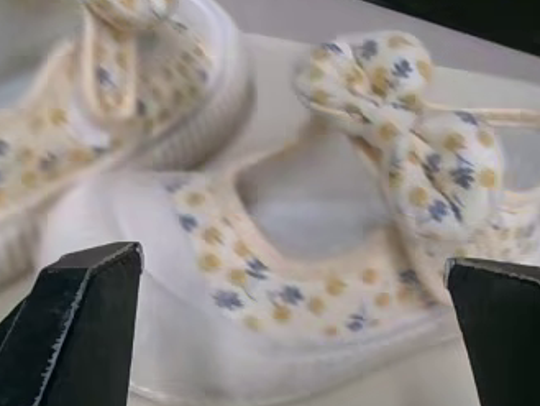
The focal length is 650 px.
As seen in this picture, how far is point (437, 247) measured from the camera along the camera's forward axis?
178 millimetres

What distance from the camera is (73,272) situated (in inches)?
3.05

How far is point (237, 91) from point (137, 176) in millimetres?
70

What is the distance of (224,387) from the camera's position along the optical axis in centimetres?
18.1

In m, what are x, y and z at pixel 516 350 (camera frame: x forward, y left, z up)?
(0.084, -0.032, -0.019)

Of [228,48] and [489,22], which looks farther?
[489,22]

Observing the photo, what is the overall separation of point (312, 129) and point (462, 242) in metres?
0.064

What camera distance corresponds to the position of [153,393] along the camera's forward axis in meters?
0.178

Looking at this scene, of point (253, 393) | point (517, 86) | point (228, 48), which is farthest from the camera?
point (517, 86)

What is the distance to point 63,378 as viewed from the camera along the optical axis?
2.52 inches

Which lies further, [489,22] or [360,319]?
[489,22]

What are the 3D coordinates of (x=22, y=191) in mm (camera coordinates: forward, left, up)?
(196, 76, 3)

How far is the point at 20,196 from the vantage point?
19.6cm

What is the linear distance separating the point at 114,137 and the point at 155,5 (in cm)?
4.5

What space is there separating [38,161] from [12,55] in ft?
0.191

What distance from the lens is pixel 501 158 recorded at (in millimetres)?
177

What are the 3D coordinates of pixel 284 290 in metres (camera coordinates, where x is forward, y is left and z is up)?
(0.186, -0.004, -0.025)

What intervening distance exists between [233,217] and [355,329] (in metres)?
0.049

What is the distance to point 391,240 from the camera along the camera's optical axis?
19.6 centimetres

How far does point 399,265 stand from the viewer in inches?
7.69

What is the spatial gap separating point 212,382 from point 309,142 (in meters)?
0.085

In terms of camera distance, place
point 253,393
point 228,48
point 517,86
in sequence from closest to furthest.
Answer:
point 253,393, point 228,48, point 517,86

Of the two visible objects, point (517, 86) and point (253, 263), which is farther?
point (517, 86)
